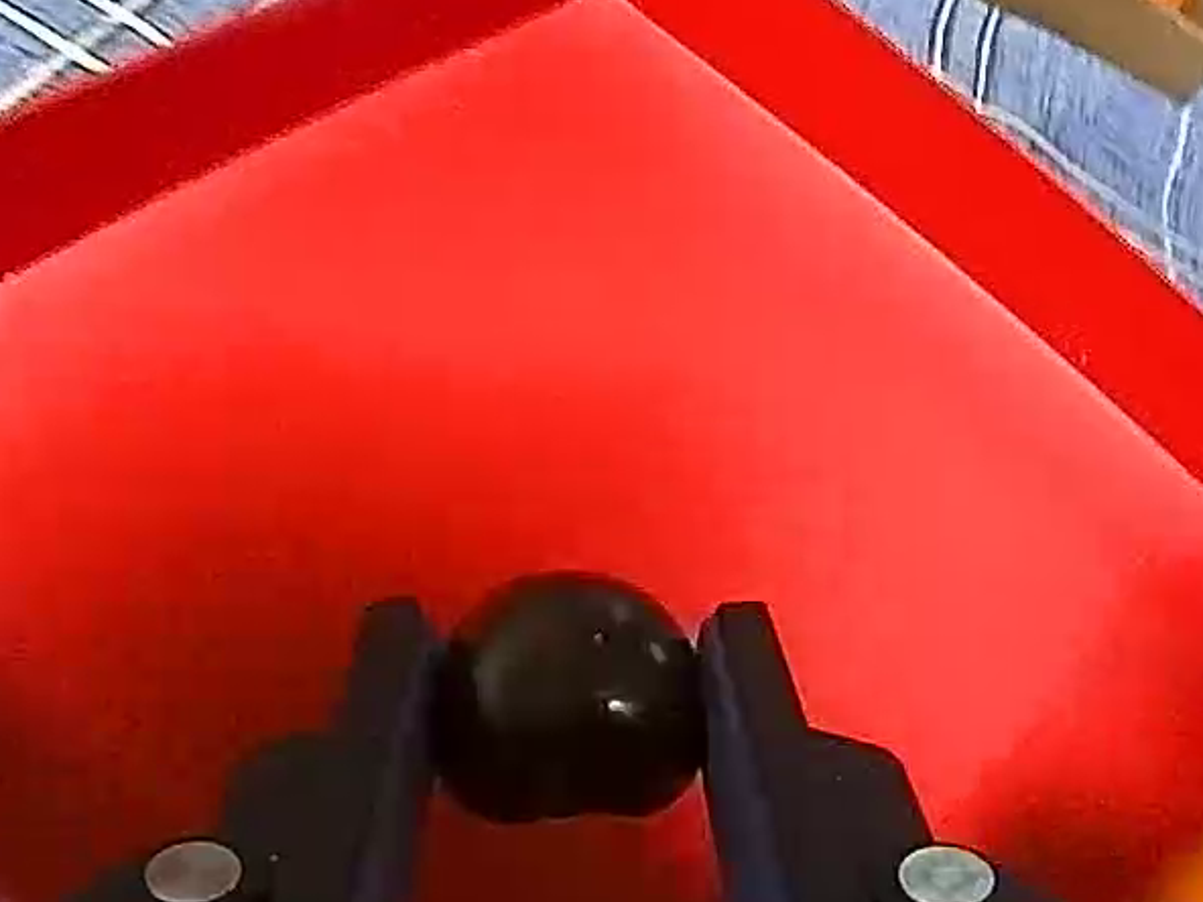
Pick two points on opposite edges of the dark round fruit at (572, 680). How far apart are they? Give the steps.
Real span: about 2.4 cm
Edges: (572, 575), (572, 819)
Apparent span = 819 - 575 = 244 px
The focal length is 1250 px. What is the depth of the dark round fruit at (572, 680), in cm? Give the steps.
Distance from the camera = focal length * real span / apparent span = 1250 * 2.4 / 244 = 12.3 cm
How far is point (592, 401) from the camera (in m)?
0.201
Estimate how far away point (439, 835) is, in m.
0.143
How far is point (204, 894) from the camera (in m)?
0.076
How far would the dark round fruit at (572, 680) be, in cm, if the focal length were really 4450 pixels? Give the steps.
Distance from the camera = focal length * real span / apparent span = 4450 * 2.4 / 244 = 43.8 cm
